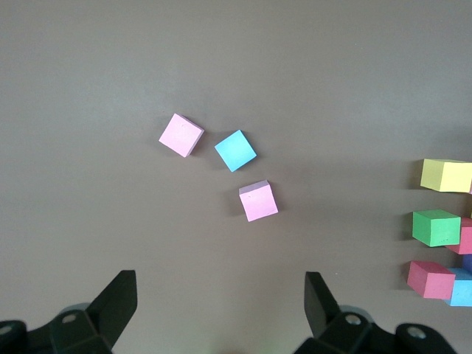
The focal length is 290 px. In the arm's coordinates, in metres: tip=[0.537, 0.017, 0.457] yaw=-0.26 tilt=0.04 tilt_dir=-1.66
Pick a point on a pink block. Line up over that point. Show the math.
Pink block: pixel (256, 195)
Going straight down, the gripper lands at: (232, 180)
Error right in the image: about 0.049 m
Error up in the image: about -0.023 m
Image right, in the arm's axes = (cos(yaw), sin(yaw)) = (cos(-0.26), sin(-0.26)) = (0.966, -0.257)
Image up, in the arm's axes = (-sin(yaw), cos(yaw)) = (0.257, 0.966)
Move = error right * image right + error up * image up = 0.049 * (0.966, -0.257) + (-0.023) * (0.257, 0.966) = (0.041, -0.035) m
Target = tip + move = (0.537, 0.017) + (0.041, -0.035) = (0.578, -0.018) m
Distance to move = sqrt(0.041^2 + (-0.035)^2) = 0.054 m
Lined up to begin with (within 0.02 m)? 0.054 >= 0.02, so no
